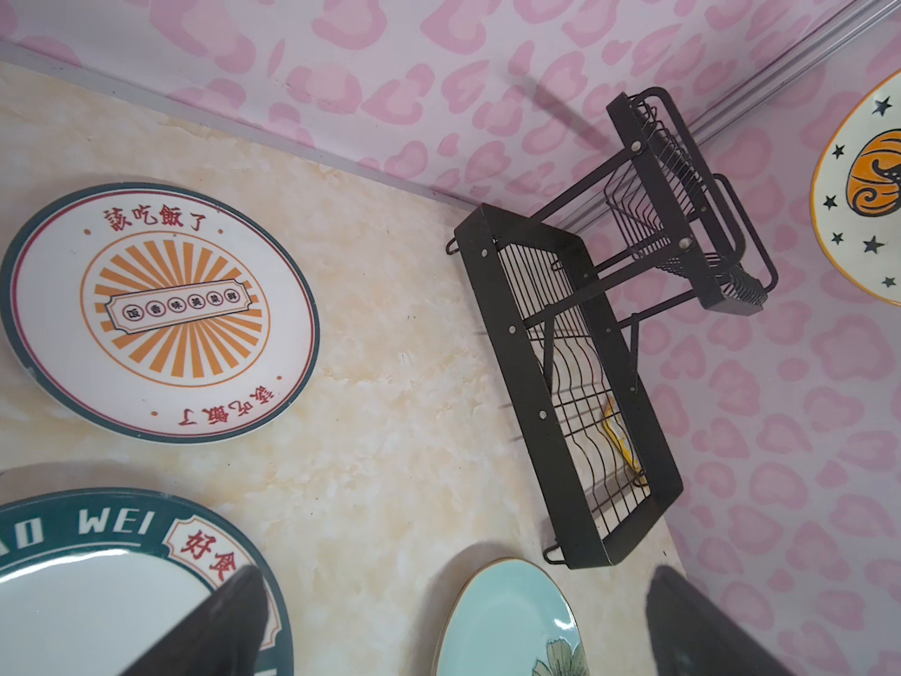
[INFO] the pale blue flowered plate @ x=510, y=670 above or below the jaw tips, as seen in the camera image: Below.
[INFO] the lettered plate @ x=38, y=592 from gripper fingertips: 22.7 cm.
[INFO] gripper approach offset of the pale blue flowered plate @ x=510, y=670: 14.4 cm.
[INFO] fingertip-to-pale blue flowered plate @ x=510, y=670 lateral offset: Right by 5.4 cm.
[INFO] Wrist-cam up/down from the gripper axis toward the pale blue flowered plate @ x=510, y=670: Down.
